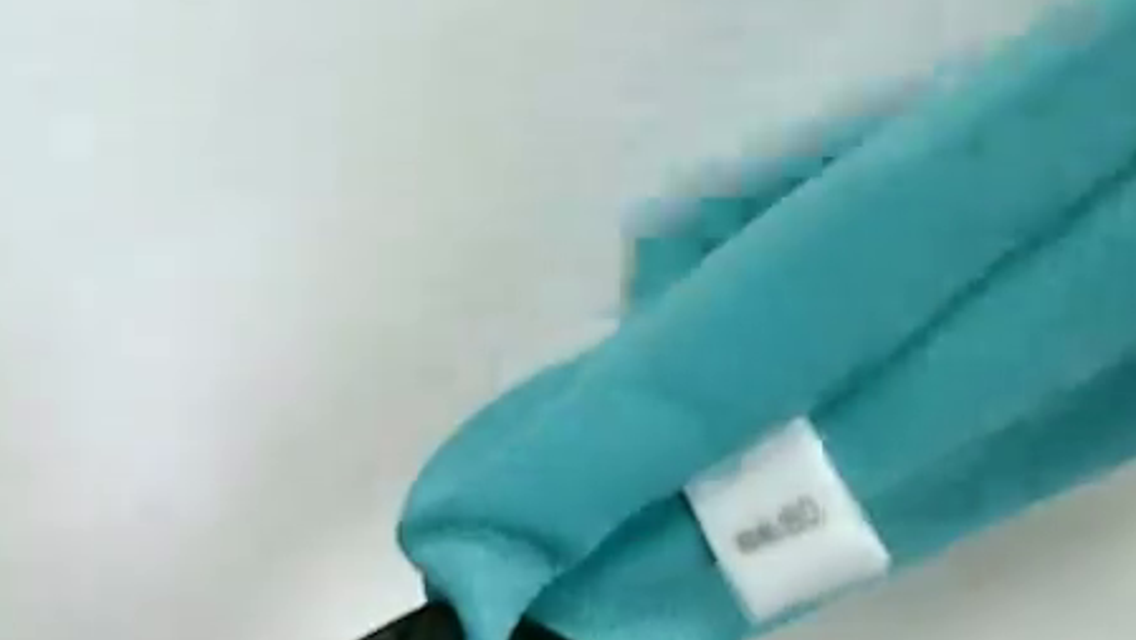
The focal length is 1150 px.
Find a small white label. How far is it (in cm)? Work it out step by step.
Position in the image: (788, 532)
Edges: (719, 565), (848, 491)
Apparent span = sqrt((848 - 719)^2 + (565 - 491)^2) = 149 px
Real span: about 1.9 cm
Depth = focal length * real span / apparent span = 1150 * 1.9 / 149 = 14.7 cm
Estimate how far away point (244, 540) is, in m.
0.215
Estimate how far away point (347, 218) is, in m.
0.198
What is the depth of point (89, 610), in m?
0.224
